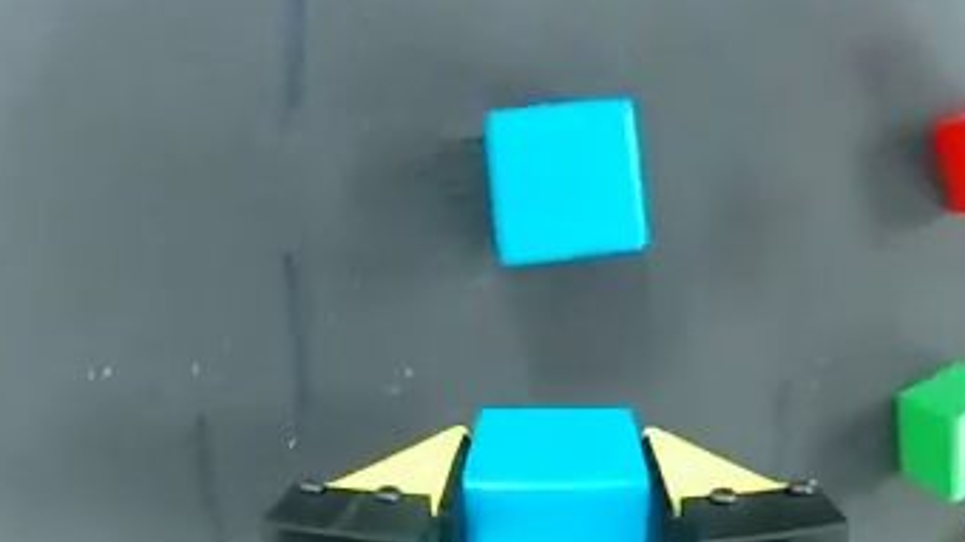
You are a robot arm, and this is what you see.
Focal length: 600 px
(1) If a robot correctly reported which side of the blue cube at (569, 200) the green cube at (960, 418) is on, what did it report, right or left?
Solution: Right
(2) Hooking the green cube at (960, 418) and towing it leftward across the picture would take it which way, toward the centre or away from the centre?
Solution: Toward the centre
